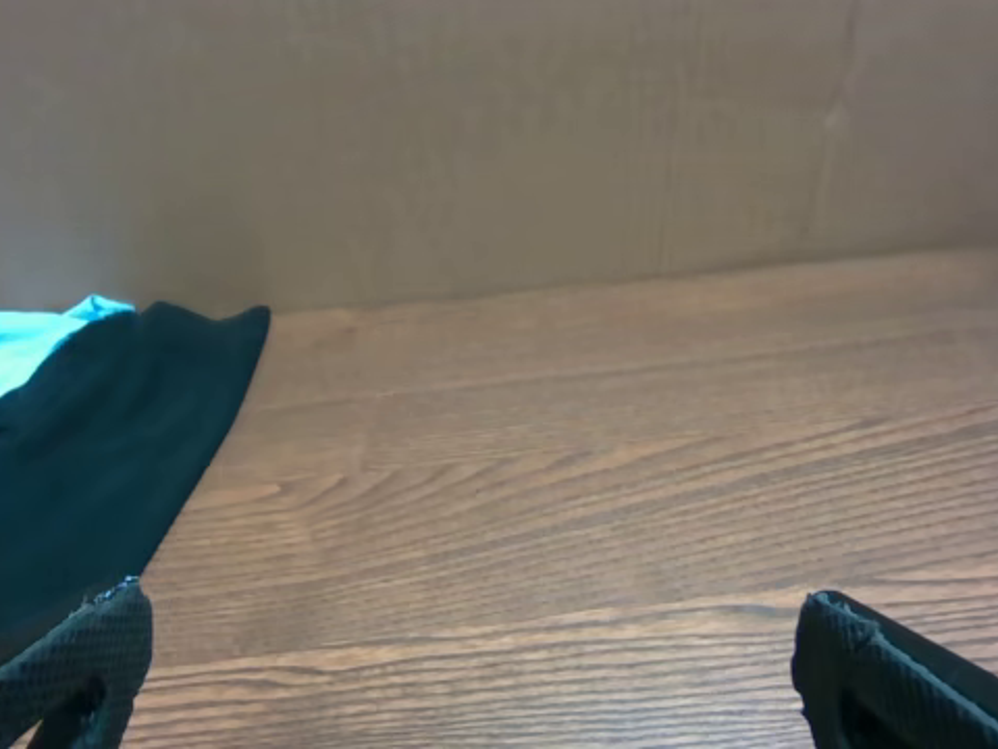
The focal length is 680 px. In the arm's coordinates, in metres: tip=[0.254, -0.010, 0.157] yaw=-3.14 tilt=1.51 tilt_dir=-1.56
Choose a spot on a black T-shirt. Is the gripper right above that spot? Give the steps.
Black T-shirt: pixel (19, 500)
Going straight down, the gripper lands: below the picture
Offset right in the picture ≈ -0.261 m
Offset up in the picture ≈ 0.218 m
Picture right, in the arm's axes = (cos(yaw), sin(yaw)) = (cos(-3.14), sin(-3.14)) = (-1.000, -0.002)
Picture up, in the arm's axes = (-sin(yaw), cos(yaw)) = (0.002, -1.000)
Move = offset right · picture right + offset up · picture up = -0.261 · (-1.000, -0.002) + 0.218 · (0.002, -1.000) = (0.261, -0.217) m
Target = tip + move = (0.254, -0.010) + (0.261, -0.217) = (0.515, -0.227) m
Length of the move = √(0.261² + (-0.217)²) = 0.339 m
Lined up (within 0.02 m)? 0.339 ≥ 0.02, so no
